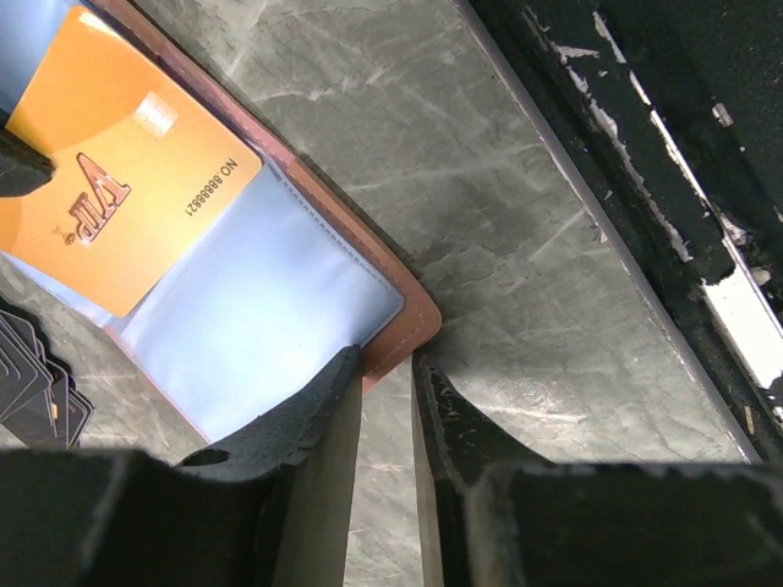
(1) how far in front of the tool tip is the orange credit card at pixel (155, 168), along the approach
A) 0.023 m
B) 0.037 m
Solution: B) 0.037 m
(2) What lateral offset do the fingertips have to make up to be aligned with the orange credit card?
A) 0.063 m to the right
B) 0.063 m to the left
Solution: B) 0.063 m to the left
